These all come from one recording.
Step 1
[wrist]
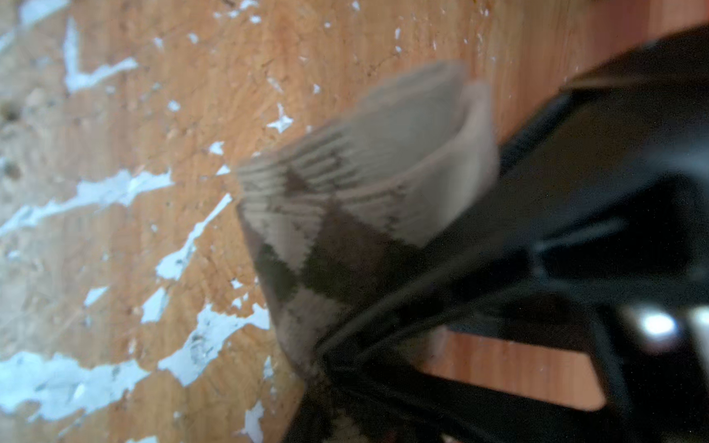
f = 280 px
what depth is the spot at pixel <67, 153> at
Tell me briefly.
7.3 centimeters.
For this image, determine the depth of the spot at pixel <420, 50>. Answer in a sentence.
The camera is 12.5 centimeters from the spot at pixel <420, 50>.
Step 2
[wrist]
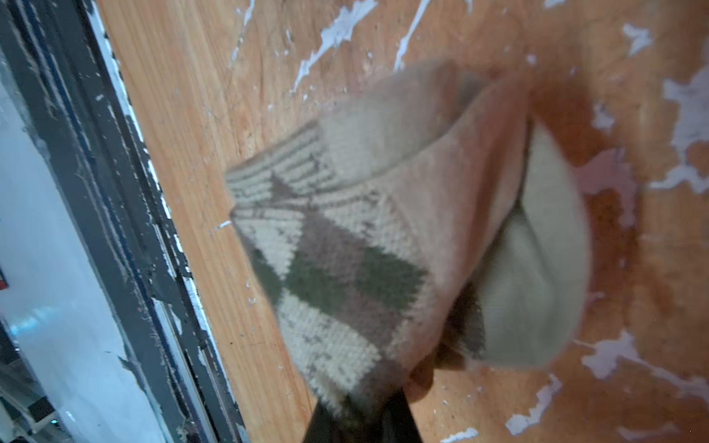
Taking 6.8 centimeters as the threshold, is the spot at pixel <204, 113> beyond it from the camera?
yes
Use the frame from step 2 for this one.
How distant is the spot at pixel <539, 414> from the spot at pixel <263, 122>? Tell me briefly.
Close to 14.6 centimeters.
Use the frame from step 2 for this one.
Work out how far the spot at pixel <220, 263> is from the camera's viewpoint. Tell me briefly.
About 15.5 centimeters.
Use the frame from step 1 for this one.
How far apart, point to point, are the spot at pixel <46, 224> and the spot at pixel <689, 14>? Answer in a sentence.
The distance is about 54.8 centimeters.
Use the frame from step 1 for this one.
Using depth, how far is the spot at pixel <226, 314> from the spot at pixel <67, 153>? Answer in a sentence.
They're about 5.8 centimeters apart.
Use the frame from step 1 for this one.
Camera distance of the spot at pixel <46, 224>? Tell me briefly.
Approximately 7.2 centimeters.
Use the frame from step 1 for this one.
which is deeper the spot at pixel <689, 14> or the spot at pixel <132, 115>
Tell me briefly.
The spot at pixel <689, 14>, I'd say.
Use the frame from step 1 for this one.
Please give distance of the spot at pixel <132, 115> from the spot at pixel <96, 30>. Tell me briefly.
2.1 centimeters
